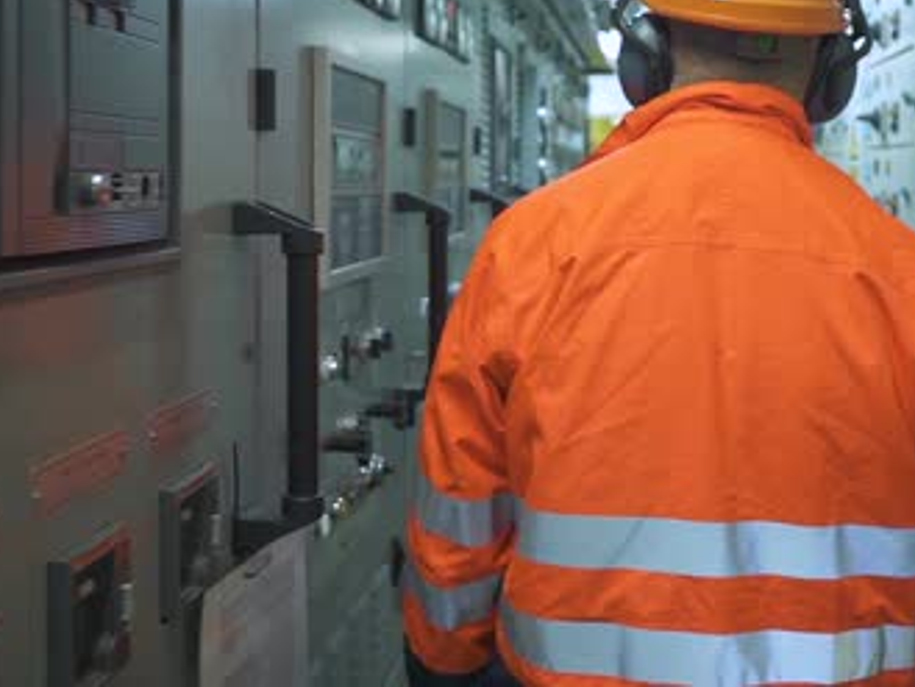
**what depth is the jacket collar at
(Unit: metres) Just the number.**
1.34

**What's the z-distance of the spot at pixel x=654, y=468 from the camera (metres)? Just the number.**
1.20

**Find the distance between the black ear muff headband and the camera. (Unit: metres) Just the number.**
1.45

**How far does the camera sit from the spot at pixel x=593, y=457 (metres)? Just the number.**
1.20

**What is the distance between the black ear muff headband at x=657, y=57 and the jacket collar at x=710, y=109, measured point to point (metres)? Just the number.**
0.13

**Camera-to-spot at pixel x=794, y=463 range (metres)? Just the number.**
1.21

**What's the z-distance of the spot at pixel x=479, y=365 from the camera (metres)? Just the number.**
1.28

